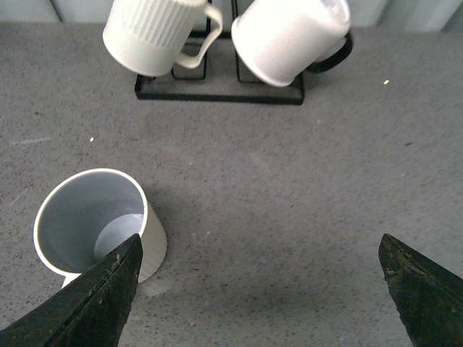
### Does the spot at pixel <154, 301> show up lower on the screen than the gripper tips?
yes

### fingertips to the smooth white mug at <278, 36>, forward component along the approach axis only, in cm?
roughly 22.5 centimeters

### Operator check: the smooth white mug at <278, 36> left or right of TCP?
right

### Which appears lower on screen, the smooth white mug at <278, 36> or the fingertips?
the fingertips

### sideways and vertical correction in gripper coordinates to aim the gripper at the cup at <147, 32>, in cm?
9.0 centimeters left / 5.3 centimeters up

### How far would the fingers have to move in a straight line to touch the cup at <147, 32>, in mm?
roughly 255 millimeters

